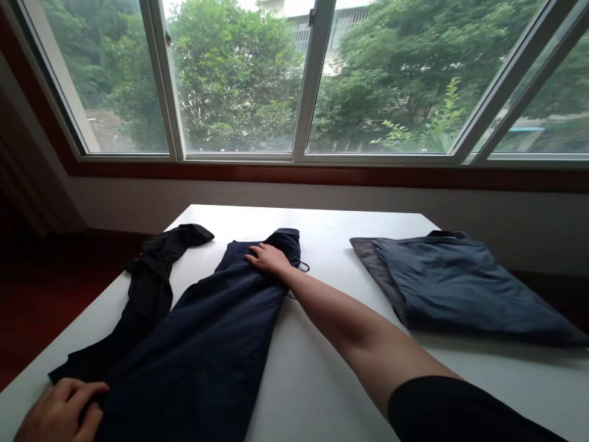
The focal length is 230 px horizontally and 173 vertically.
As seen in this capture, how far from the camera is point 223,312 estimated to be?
0.422m

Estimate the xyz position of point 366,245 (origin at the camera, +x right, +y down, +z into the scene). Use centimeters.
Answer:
(18.4, 9.3, 73.2)

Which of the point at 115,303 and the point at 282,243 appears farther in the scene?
the point at 282,243

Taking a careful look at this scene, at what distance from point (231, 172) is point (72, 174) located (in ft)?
3.863

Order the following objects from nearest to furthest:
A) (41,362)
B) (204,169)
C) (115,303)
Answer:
(41,362) < (115,303) < (204,169)

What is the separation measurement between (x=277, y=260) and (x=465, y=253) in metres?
0.453

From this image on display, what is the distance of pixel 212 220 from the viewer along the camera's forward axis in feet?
2.755

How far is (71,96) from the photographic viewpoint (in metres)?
1.165

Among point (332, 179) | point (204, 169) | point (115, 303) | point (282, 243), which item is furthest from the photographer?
point (332, 179)

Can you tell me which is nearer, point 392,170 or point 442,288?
point 442,288

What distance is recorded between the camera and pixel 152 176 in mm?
1472

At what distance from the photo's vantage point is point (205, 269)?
55.9 cm

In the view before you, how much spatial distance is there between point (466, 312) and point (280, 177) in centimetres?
127.3

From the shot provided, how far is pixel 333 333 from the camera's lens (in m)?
0.363

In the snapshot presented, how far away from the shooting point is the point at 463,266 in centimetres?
67.1

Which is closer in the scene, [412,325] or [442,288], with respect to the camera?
[412,325]

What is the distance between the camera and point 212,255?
2.048ft

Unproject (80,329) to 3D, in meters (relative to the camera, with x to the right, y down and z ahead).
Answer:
(-0.395, 0.275, 0.324)

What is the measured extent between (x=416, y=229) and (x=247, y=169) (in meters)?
1.002

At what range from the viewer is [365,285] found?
2.071 feet

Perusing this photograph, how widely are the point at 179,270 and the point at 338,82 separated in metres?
9.911

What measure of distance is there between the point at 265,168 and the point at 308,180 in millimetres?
300

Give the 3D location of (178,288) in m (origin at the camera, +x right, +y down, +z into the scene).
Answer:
(-0.264, 0.210, 0.479)
